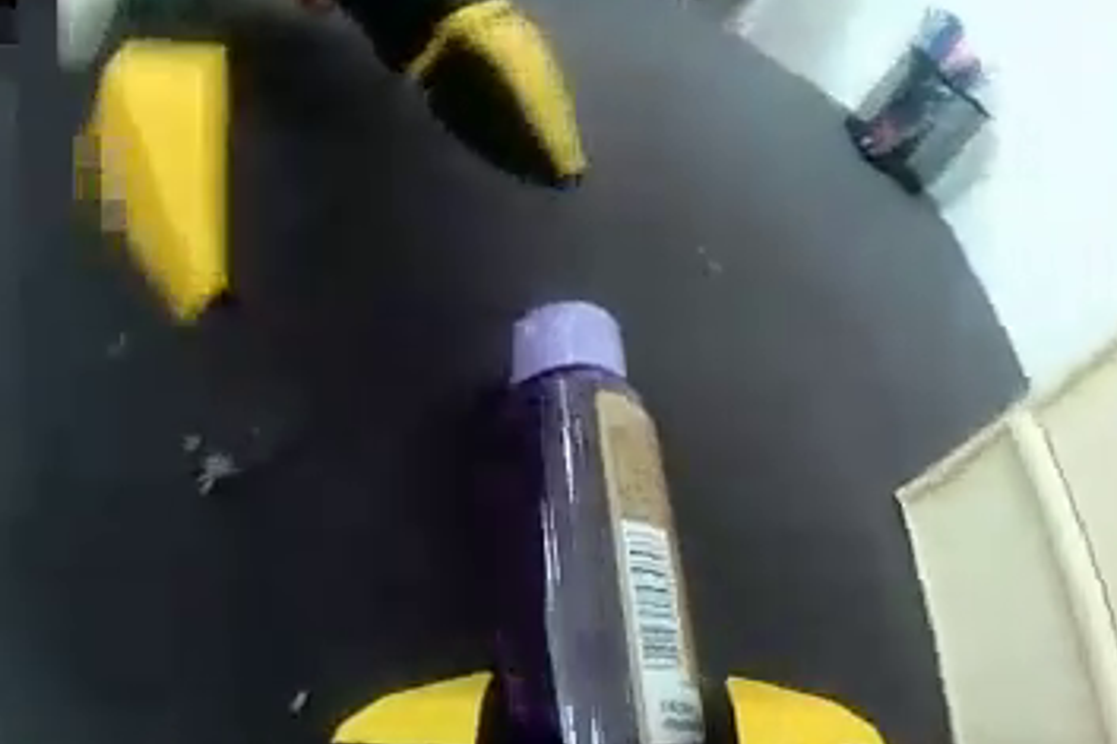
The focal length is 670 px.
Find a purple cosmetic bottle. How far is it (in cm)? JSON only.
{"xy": [596, 628], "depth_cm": 10.5}
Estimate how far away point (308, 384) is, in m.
0.14
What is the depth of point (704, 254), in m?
0.26
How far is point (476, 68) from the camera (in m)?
0.15
